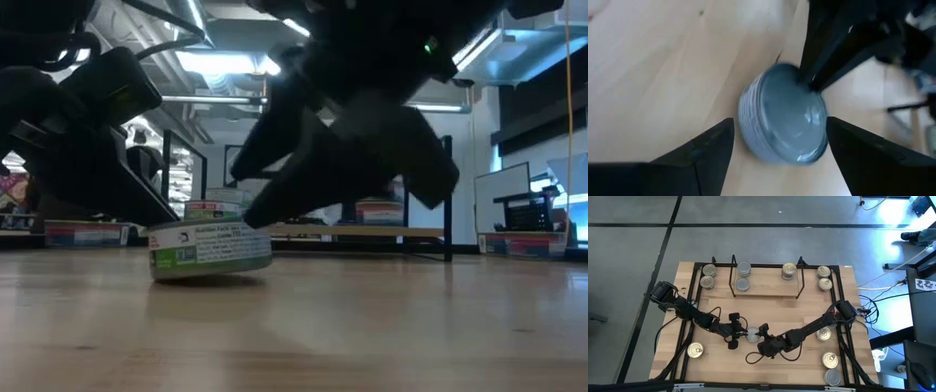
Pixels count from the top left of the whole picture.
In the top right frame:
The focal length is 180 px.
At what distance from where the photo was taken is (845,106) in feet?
0.825

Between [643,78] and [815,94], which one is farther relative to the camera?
[815,94]

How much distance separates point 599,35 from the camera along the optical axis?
111 mm

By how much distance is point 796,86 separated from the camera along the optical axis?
6.03 inches

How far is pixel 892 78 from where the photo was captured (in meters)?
0.374

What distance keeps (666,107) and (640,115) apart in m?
0.016

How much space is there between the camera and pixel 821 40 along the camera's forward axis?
149 millimetres

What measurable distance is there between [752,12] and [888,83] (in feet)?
1.062

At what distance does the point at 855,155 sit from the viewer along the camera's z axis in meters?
0.078

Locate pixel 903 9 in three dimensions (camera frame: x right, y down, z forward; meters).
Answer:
(0.119, -0.074, 0.146)

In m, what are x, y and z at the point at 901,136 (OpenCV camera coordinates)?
(0.274, 0.073, 0.340)

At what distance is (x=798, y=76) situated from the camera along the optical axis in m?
0.158

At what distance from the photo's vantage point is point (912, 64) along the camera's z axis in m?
0.178

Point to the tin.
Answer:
(784, 115)

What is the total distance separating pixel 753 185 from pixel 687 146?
9.9 cm

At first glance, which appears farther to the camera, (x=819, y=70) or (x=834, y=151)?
(x=819, y=70)

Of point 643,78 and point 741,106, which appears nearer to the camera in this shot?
point 643,78

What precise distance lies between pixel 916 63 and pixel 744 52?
0.566ft
